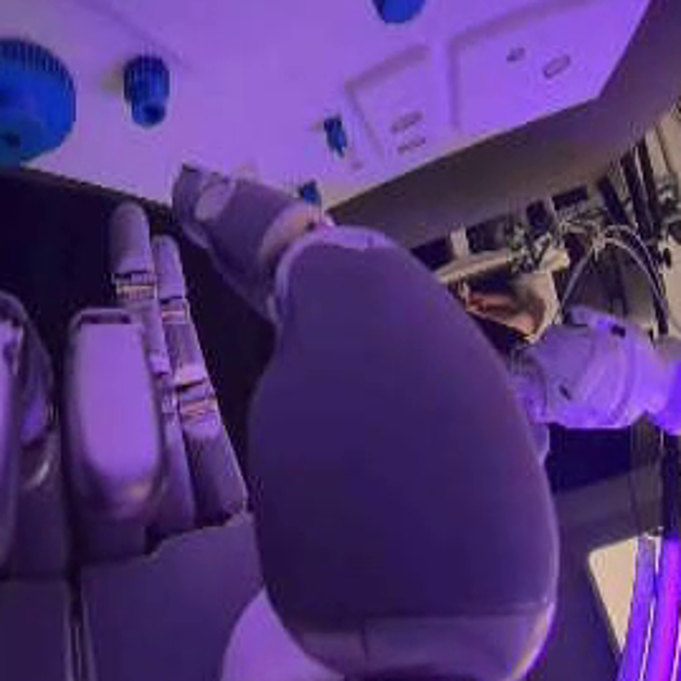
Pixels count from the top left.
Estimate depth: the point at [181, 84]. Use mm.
About 136 mm

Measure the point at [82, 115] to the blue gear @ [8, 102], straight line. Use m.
About 0.048 m

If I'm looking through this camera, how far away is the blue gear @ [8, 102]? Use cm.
About 7.4 cm

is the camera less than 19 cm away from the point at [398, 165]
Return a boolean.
False

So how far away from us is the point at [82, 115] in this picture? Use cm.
About 11.9 cm

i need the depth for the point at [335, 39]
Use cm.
About 14.7 cm

